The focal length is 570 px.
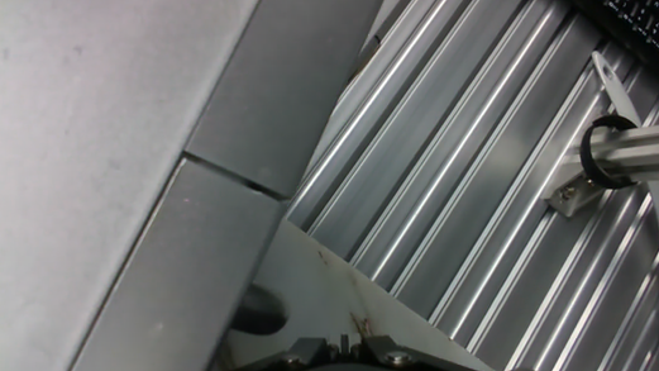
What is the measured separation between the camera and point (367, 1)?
131 millimetres

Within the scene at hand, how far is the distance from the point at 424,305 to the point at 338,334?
0.071 meters

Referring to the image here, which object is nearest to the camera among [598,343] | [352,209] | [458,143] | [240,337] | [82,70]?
[82,70]

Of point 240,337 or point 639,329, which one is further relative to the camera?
point 639,329

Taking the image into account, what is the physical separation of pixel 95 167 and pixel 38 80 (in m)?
0.019

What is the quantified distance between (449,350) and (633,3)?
1.085 feet

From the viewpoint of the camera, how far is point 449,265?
0.437 metres

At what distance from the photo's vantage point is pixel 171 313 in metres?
0.114

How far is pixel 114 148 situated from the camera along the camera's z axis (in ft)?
0.366

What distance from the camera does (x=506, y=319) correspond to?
450 millimetres

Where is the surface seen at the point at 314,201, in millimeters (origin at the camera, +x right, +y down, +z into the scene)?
(-11, 12, 406)

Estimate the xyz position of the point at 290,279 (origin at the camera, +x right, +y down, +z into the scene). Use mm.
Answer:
(-27, 64, 394)

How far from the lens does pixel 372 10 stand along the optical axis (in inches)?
5.17

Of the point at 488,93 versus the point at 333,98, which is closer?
the point at 333,98

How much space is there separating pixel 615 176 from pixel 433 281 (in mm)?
164

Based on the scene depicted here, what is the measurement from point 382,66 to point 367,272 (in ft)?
0.506

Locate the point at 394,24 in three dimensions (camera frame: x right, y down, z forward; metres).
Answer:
(0.049, -0.122, 0.434)

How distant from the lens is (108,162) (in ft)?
0.365

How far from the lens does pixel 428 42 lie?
44.2 centimetres

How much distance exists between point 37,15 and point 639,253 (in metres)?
0.516

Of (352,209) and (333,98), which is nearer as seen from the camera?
(333,98)

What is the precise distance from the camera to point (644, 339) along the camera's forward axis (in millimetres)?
493

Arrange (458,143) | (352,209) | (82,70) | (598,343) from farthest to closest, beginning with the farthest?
(598,343)
(458,143)
(352,209)
(82,70)
